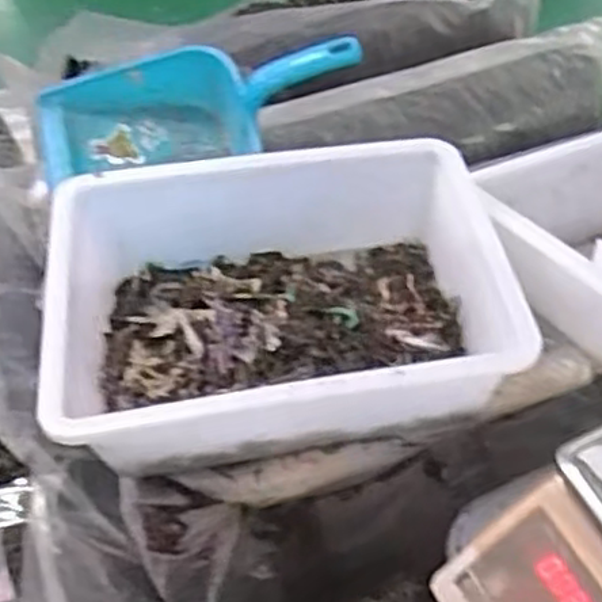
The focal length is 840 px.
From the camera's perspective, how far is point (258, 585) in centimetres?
65.5

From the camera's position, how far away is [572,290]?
65.8 centimetres

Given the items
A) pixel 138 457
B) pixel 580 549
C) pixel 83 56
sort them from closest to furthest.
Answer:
pixel 580 549
pixel 138 457
pixel 83 56

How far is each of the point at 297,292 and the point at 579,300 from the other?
24.5cm

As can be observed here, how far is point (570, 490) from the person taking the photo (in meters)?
0.54

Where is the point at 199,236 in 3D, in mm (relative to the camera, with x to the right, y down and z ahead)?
(-91, -59, 779)

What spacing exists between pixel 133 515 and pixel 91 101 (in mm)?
471

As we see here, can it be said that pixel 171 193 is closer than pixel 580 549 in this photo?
No

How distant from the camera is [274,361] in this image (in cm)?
69.6

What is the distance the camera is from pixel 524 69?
1.01m

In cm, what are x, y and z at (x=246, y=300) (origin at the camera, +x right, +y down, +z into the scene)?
(-4.7, -0.1, 74.6)

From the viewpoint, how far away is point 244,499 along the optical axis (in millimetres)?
648

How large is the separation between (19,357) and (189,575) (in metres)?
0.28

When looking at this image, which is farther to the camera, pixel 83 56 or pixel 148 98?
pixel 83 56

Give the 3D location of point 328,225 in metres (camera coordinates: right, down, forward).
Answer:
(0.027, -0.070, 0.786)

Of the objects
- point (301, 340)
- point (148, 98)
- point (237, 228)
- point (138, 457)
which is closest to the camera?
point (138, 457)

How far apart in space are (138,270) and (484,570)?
410mm

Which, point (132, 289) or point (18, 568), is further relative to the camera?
point (132, 289)

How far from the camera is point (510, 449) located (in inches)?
27.38

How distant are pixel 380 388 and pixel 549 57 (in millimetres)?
628

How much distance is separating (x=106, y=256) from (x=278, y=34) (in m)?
0.43

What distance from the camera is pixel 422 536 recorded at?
2.271 ft

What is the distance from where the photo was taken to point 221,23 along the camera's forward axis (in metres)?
1.03
